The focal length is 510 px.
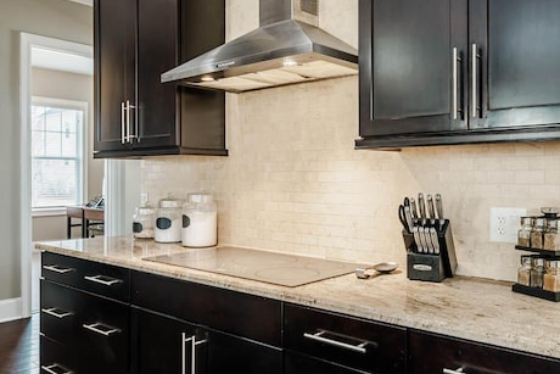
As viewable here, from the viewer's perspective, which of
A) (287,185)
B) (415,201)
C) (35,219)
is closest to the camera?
(415,201)

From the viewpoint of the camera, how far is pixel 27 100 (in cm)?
472

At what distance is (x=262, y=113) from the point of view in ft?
8.75

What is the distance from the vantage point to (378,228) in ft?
7.19

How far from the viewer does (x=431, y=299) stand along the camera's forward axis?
5.20ft

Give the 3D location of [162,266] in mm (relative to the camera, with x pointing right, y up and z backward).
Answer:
(-496, -335, -2224)

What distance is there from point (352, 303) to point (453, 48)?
0.88 m

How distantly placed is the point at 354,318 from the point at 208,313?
0.68 metres

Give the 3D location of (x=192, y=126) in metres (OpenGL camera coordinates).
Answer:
(-0.45, 0.32, -2.71)

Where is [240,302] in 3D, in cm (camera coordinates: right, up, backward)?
(-14, -42, -187)

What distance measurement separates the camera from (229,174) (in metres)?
2.86

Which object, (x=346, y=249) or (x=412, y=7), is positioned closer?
(x=412, y=7)

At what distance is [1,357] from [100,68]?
2153 mm

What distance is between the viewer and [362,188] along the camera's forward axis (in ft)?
7.33

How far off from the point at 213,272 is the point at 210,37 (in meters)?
1.36

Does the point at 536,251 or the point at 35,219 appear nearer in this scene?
the point at 536,251

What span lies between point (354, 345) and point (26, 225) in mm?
4078

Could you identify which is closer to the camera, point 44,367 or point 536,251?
point 536,251

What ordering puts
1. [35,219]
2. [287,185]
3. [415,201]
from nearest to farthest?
[415,201], [287,185], [35,219]

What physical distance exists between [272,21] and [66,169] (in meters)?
6.80

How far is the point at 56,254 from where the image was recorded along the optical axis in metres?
2.82

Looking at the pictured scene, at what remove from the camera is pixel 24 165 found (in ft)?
15.5

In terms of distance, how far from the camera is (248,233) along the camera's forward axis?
276cm
